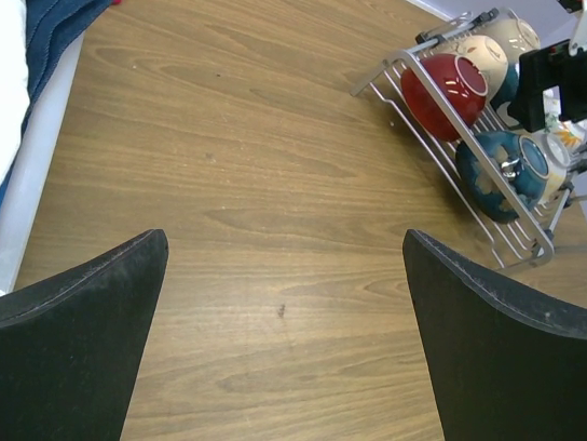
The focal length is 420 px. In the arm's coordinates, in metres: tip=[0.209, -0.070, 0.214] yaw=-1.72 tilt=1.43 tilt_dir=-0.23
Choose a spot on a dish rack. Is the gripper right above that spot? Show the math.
Dish rack: pixel (532, 229)
Going straight down, the gripper lands at: (142, 337)
Error right in the picture ≈ 0.385 m
Error up in the picture ≈ 0.140 m
Picture right, in the arm's axes = (cos(yaw), sin(yaw)) = (cos(-1.72), sin(-1.72)) = (-0.149, -0.989)
Picture up, in the arm's axes = (-sin(yaw), cos(yaw)) = (0.989, -0.149)
Move = error right · picture right + error up · picture up = 0.385 · (-0.149, -0.989) + 0.140 · (0.989, -0.149) = (0.081, -0.402) m
Goal = tip + move = (0.209, -0.070) + (0.081, -0.402) = (0.290, -0.472) m
Distance to move = √(0.081² + (-0.402)²) = 0.410 m
Lined up (within 0.02 m)? 0.410 ≥ 0.02, so no
